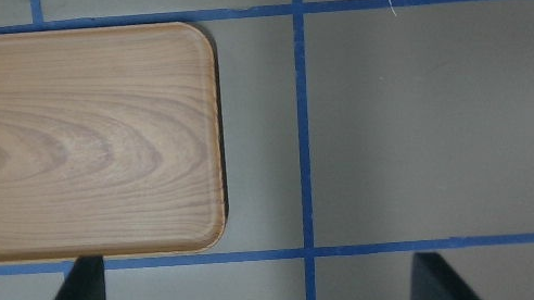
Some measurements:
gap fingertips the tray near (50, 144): 36.5 cm
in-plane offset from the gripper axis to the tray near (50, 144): 17.2 cm left, 3.3 cm down
